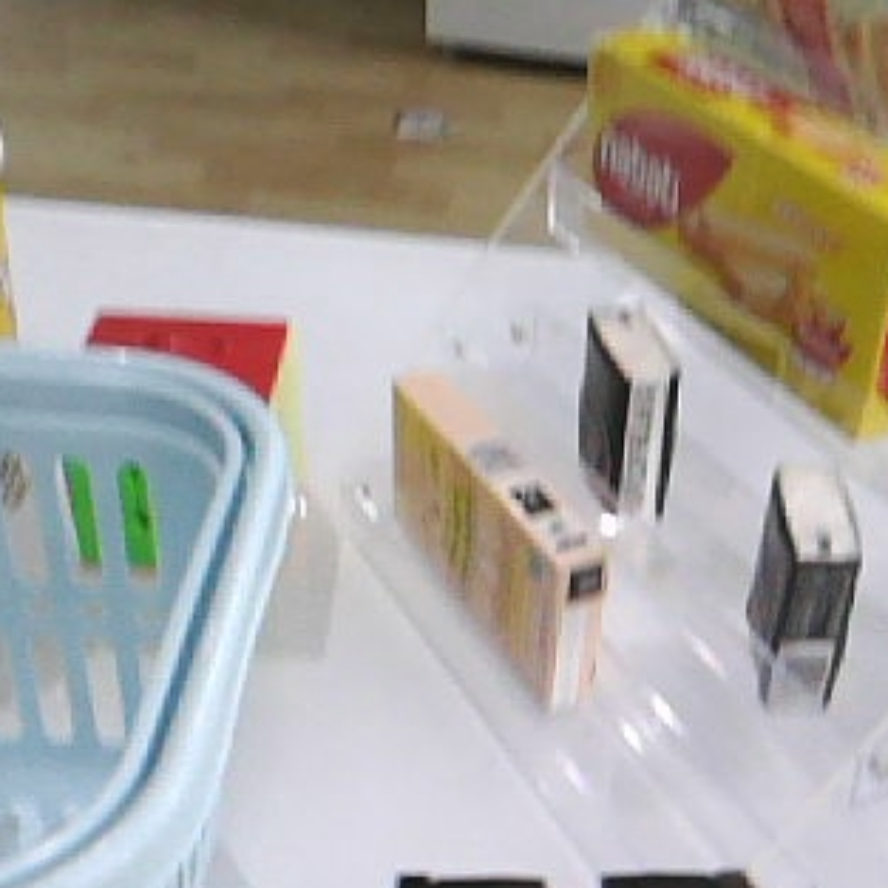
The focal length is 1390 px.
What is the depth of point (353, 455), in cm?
71.1
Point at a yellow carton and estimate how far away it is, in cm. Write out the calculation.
Location: (804, 236)
Endpoints: (714, 320), (829, 115)
Apparent size = sqrt((829 - 714)**2 + (320 - 115)**2) = 235 px
Physical size ~ 8.6 cm
Depth = focal length * physical size / apparent size = 1390 * 8.6 / 235 = 50.9 cm
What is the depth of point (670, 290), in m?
0.572
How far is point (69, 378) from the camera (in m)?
0.432
